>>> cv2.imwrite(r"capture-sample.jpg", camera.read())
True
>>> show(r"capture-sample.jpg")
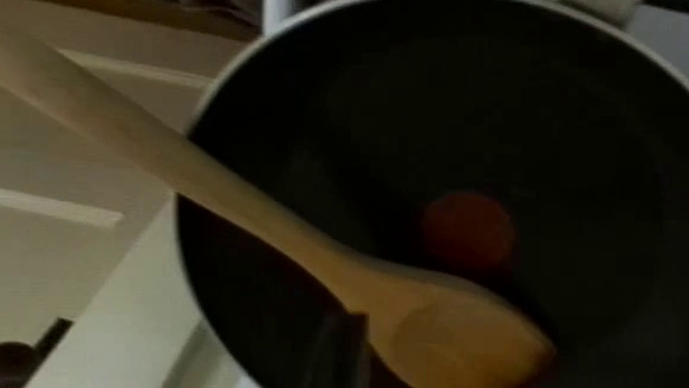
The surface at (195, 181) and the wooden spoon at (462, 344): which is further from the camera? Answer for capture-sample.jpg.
the wooden spoon at (462, 344)
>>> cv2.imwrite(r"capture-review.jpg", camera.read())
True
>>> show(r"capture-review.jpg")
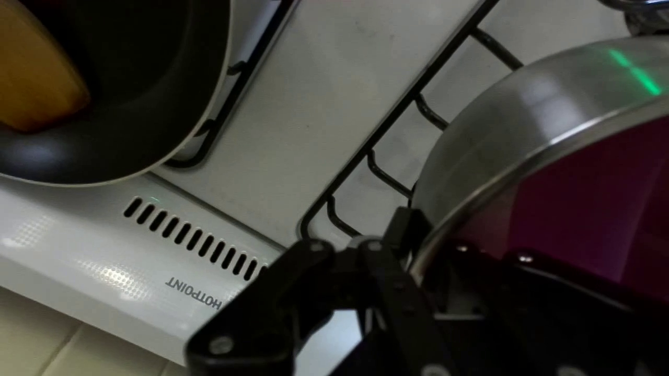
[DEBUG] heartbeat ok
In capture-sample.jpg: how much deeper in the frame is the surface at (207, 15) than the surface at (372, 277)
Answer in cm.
104.8 centimeters
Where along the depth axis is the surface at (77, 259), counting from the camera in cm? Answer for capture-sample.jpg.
96.6 centimeters
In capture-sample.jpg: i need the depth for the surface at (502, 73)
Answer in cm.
36.5 centimeters
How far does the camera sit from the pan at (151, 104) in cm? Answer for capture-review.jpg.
26.3 centimeters
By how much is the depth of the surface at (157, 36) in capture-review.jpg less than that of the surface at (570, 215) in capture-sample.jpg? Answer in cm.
15.1 centimeters
